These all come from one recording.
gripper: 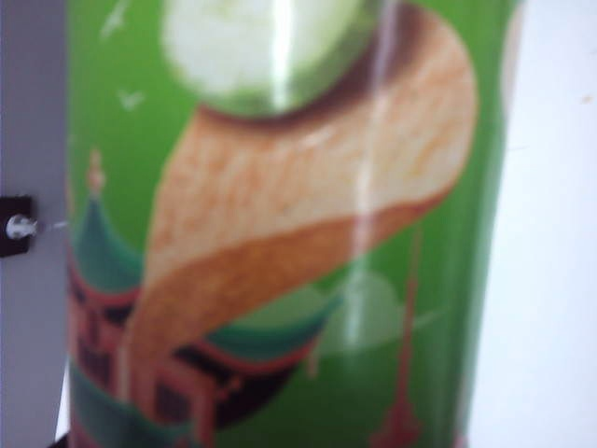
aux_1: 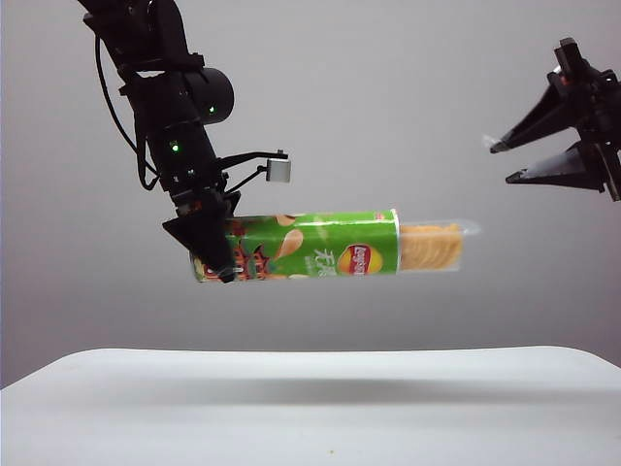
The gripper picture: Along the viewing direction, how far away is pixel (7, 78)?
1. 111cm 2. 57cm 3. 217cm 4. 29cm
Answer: 2
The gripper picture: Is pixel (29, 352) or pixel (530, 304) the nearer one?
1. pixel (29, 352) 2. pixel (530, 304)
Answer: 2
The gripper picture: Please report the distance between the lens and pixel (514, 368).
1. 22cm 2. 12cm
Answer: 1
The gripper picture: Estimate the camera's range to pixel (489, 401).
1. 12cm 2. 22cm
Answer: 2
